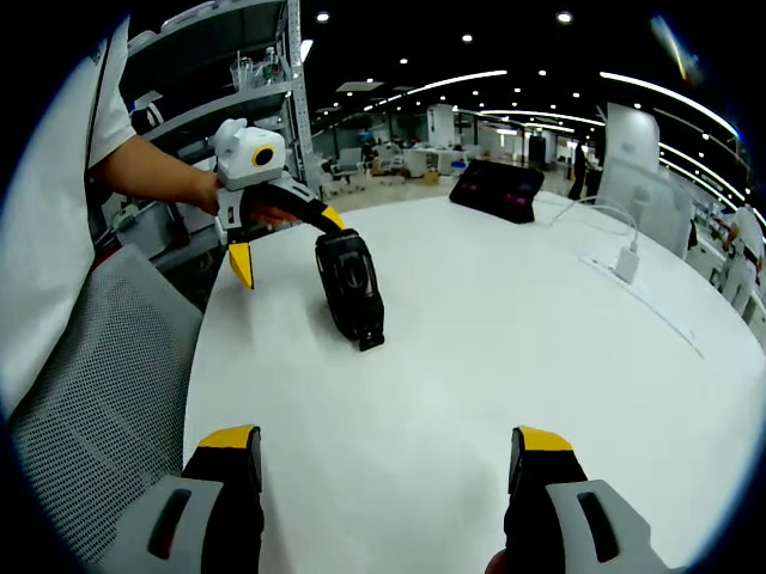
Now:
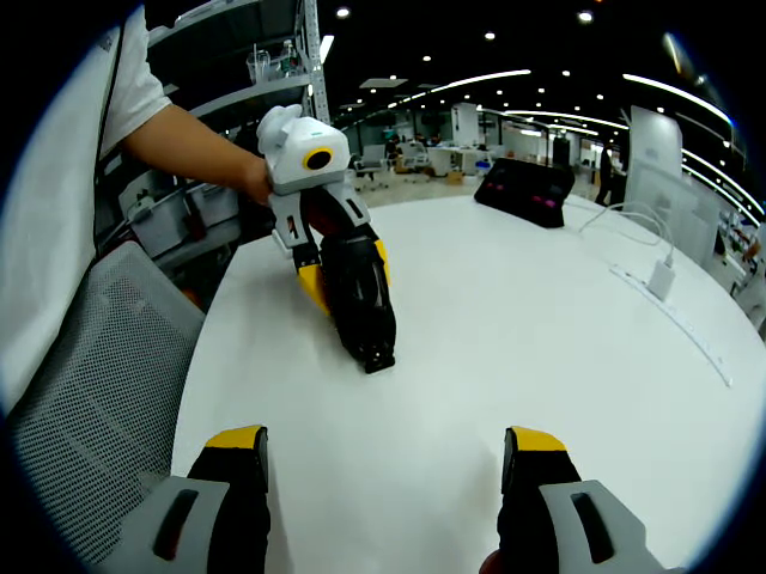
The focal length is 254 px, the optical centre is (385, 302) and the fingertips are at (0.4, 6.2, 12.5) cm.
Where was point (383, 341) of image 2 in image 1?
[374, 322]
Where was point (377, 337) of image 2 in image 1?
[369, 320]
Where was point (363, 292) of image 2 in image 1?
[356, 280]
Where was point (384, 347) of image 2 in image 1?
[375, 327]
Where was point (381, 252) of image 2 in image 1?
[367, 248]
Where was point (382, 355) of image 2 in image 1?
[373, 335]
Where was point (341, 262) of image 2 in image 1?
[336, 256]
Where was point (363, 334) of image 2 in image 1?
[356, 317]
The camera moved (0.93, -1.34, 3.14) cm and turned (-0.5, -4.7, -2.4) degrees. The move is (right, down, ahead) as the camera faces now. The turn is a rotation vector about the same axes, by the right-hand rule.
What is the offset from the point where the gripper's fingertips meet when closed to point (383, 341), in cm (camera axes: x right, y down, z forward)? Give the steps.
Match in image 1: (374, 322)
Lens distortion: small
With the camera's turn undone = (374, 322) rotated by (0.5, 4.7, 2.4) degrees = (394, 320)
Shift in y = 320 - 341 = -21 px
Pixels from centre = 320 - 302 = 18 px
Depth = (focal length × move down - pixels from centre × move ahead) / shift = (254 × (-1.34) - 18 × 3.14) / (-21) = (-340.36 - 56.52) / (-21) = -396.88 / (-21) = 18.9 cm
Right of the camera = (x - centre x) × depth / focal length = (383 - 385) × 18.9 / 254 = -0.1 cm
Down from the camera = (y - centre y) × depth / focal length = (341 - 302) × 18.9 / 254 = 2.9 cm
Offset = (right, down, depth) - fingertips = (-0.1, 2.9, 18.9) - (0.4, 6.2, 12.5) = (-0.5, -3.3, 6.4) cm
If I closed now, would that point be between the fingertips? no
